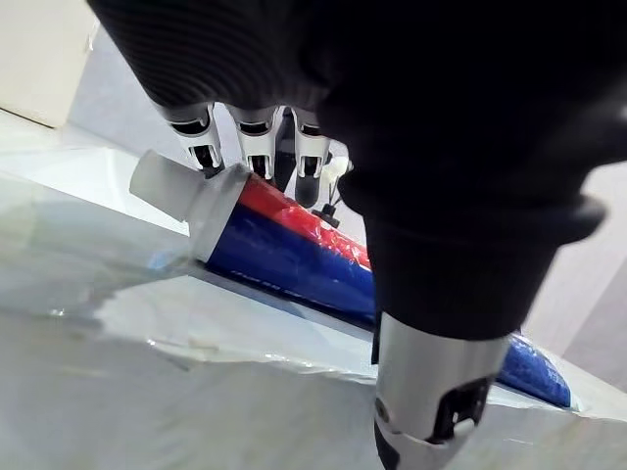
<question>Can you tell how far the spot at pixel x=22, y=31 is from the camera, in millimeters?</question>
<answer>Somewhere near 202 millimetres.</answer>
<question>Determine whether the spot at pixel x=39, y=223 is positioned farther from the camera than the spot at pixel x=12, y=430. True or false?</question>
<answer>True.</answer>
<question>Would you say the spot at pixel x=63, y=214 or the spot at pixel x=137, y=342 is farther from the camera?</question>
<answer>The spot at pixel x=63, y=214, by depth.</answer>
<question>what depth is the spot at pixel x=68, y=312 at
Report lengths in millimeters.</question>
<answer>About 61 millimetres from the camera.</answer>
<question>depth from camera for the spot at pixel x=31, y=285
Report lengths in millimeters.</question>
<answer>Estimated at 57 millimetres.</answer>
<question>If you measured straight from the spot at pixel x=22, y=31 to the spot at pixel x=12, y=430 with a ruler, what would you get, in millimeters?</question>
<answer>My estimate is 289 millimetres.</answer>
